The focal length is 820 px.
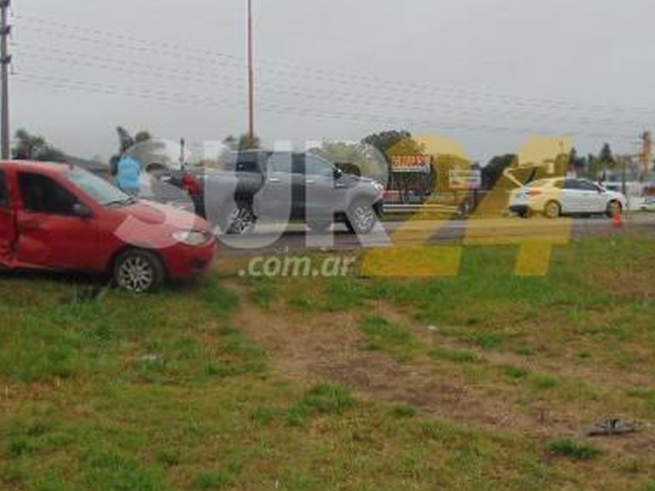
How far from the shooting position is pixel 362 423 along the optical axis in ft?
19.6

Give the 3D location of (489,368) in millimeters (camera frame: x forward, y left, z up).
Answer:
(7927, -1569, -1180)

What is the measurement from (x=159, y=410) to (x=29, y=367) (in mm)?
1509

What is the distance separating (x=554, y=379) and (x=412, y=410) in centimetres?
178

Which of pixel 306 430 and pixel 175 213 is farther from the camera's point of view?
pixel 175 213

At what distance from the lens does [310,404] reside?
638 cm

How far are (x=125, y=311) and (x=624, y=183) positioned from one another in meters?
56.0

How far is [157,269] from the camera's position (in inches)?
385

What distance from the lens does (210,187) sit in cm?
1456

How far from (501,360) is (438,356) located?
0.64 metres

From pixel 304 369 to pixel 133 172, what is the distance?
7.43 m

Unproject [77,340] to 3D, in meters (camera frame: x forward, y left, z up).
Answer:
(7.87, 2.37, -0.89)

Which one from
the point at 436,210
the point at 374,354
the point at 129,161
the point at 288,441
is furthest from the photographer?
the point at 436,210

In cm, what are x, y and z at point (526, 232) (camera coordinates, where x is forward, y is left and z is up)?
(1799, -439, 28)

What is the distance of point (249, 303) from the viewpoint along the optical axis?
416 inches

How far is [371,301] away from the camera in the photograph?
11.4 metres

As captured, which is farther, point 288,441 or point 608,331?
point 608,331

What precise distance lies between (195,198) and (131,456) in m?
9.82

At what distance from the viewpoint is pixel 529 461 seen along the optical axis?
523 cm

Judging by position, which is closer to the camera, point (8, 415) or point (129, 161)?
point (8, 415)

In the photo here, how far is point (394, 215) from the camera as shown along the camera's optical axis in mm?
24777

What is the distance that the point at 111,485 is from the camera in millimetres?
4605

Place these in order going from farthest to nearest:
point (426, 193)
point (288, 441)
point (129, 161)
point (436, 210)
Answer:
point (426, 193)
point (436, 210)
point (129, 161)
point (288, 441)
